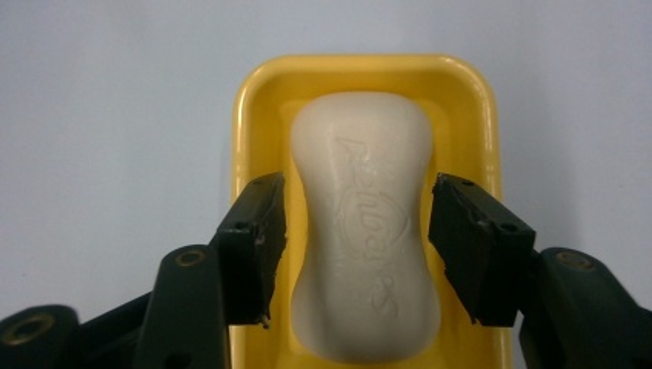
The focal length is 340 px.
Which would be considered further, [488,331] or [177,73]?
[177,73]

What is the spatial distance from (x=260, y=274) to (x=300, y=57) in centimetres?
8.0

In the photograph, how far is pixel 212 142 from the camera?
0.153 metres

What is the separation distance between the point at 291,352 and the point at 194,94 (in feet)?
0.390

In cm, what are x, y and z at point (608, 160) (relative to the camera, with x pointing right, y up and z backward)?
(12.9, 1.1, -15.2)

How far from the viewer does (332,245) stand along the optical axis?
0.088m

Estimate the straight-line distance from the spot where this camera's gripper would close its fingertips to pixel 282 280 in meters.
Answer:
0.037

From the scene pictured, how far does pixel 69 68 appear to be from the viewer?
0.158 metres

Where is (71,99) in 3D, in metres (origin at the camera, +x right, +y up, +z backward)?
(-0.119, 0.040, -0.156)

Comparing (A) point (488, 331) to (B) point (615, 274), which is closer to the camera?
(A) point (488, 331)

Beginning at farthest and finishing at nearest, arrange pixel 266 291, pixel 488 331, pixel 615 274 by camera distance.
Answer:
pixel 615 274, pixel 488 331, pixel 266 291

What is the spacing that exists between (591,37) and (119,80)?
0.738ft

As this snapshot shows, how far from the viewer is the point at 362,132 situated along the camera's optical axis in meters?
0.090

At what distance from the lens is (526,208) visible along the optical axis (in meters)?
0.150

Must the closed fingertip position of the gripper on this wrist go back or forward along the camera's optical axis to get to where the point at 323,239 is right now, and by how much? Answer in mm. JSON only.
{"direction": "back", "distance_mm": 23}

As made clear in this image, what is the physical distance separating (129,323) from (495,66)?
0.171 m

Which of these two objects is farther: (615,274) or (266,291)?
(615,274)

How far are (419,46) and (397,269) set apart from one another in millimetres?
115

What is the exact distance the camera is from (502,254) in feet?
0.227

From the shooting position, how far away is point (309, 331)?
9.0 cm

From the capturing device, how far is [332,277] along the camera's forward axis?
0.087 meters

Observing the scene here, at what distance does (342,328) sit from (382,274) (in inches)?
0.69

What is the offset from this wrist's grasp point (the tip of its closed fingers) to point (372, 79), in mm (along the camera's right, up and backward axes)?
(8, 45, -10)

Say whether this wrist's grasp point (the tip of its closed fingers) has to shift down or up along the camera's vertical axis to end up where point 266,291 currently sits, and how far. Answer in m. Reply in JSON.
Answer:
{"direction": "down", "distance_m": 0.018}

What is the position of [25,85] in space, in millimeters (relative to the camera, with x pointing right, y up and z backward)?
(-142, 47, -157)

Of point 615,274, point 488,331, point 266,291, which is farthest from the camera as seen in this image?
point 615,274

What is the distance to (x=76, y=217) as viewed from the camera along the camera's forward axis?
5.92 inches
